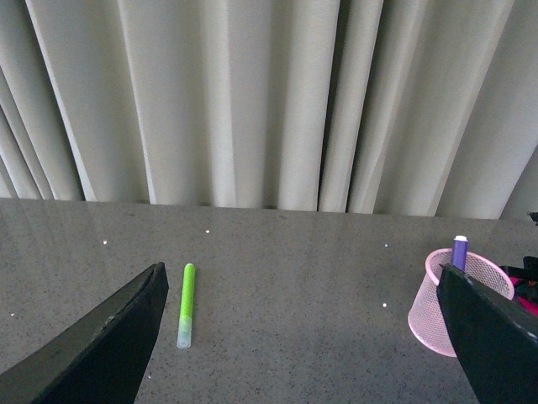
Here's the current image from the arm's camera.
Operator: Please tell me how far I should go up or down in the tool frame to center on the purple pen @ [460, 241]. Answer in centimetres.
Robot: Down: 16.4 centimetres
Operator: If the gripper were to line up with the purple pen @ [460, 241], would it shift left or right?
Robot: Right
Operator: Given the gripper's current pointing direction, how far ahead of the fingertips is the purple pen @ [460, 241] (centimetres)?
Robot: ~24.3 centimetres
